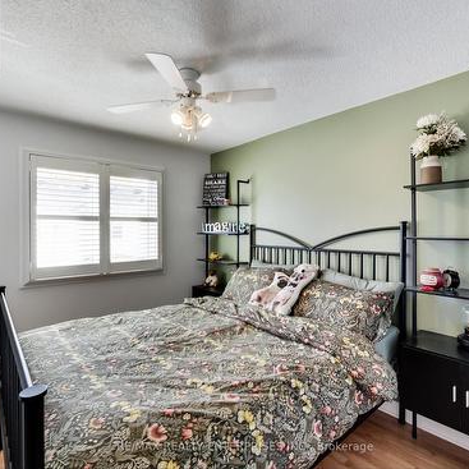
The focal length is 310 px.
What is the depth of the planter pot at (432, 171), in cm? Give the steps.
Edge pixels: (431, 155), (431, 184)
Real size ≈ 19.7 cm
Size in pixels = 184 - 155 = 29 px
Depth = focal length × real size / size in pixels = 310 × 19.7 / 29 = 210.6 cm
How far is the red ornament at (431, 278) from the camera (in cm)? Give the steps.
Edge pixels: (419, 278), (444, 278)
Real size ≈ 17.1 cm
Size in pixels = 444 - 419 = 25 px
Depth = focal length × real size / size in pixels = 310 × 17.1 / 25 = 212.0 cm
